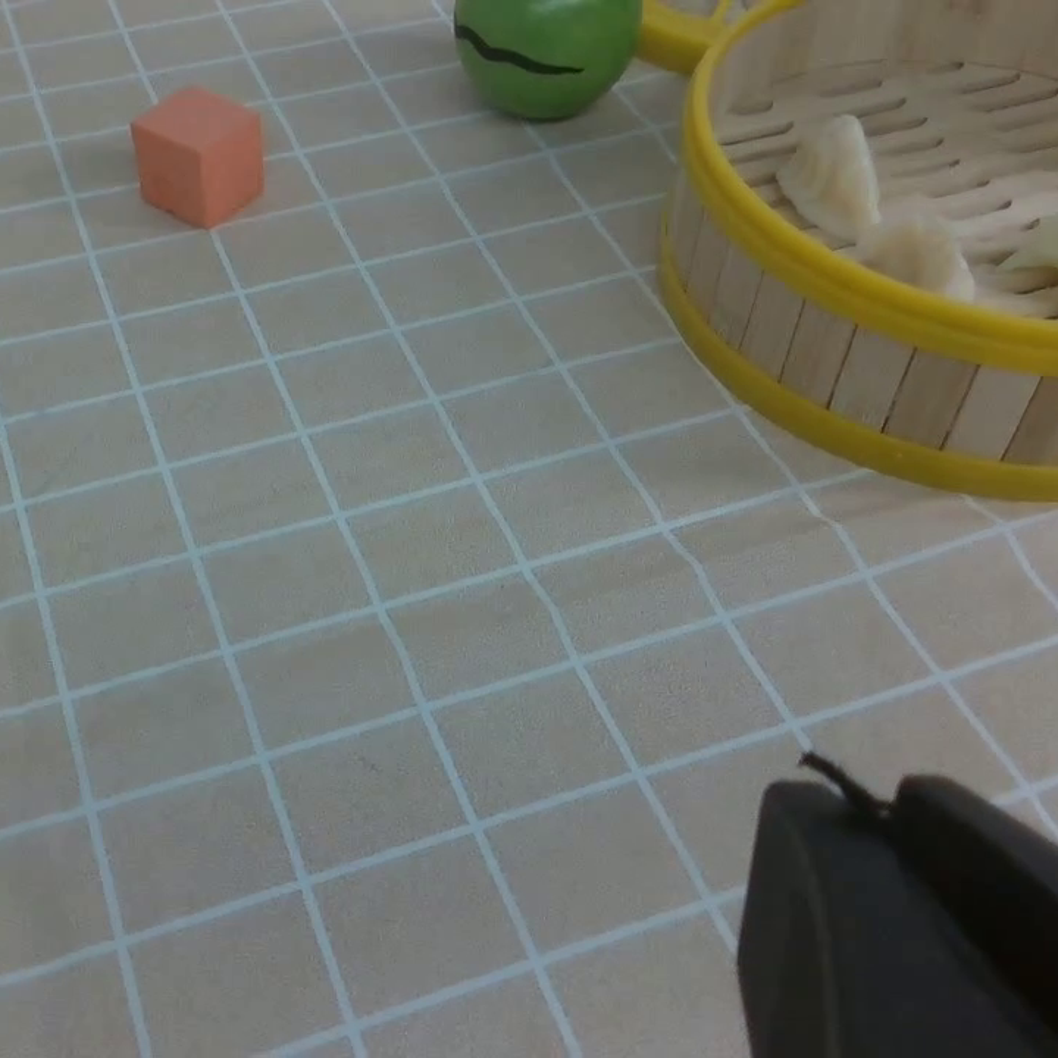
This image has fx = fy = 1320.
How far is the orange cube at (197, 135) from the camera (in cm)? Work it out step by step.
Real size ≈ 5.3 cm
Edge pixels: (189, 87), (212, 225)
Size in pixels = sqrt((212 - 189)^2 + (225 - 87)^2) = 140 px
Depth = focal length * real size / size in pixels = 1320 * 5.3 / 140 = 50.0 cm
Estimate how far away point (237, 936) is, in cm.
32.8
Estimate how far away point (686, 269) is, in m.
0.458
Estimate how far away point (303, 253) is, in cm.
50.8
